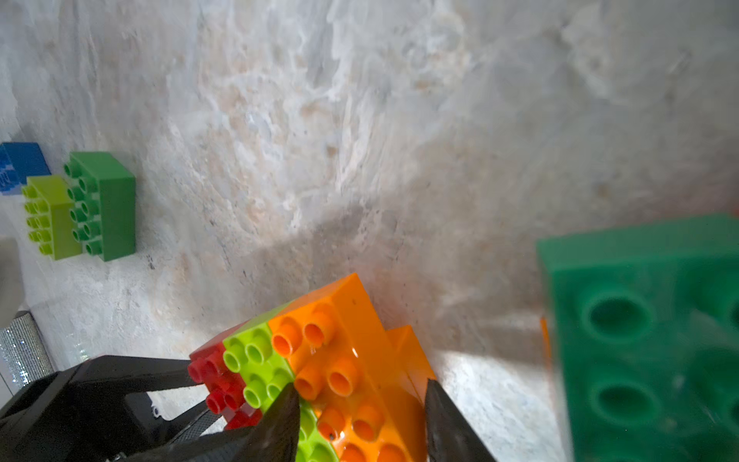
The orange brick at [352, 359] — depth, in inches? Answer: 3.7
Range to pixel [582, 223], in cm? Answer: 7.7
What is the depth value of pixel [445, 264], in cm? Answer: 9.9
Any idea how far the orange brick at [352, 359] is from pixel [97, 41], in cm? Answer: 23.2
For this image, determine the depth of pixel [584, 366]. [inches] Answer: 2.0
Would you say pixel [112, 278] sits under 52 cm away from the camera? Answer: Yes
